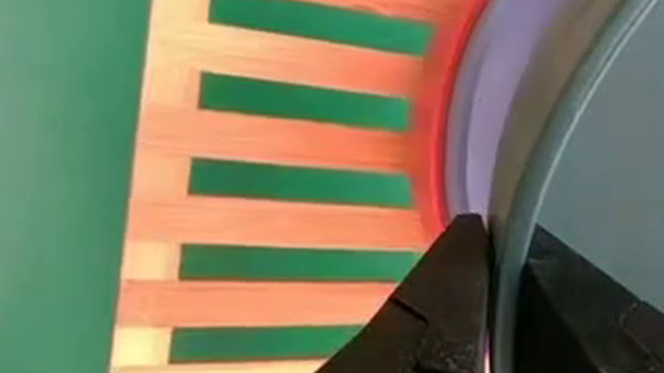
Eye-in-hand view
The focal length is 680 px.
Give me the range from the camera to pixel (592,151). I need it in metres. Return JSON. Answer: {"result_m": 0.112}
Estimate the distance between the camera and pixel (444,280). I need it in metres. Return JSON. Answer: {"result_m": 0.081}
Estimate depth: pixel (604,353). I need it in metres. Return JSON. Answer: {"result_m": 0.063}
Quick one: how much further out is pixel (90,257) than pixel (525,280) (metres)? Return JSON. Answer: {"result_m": 0.293}
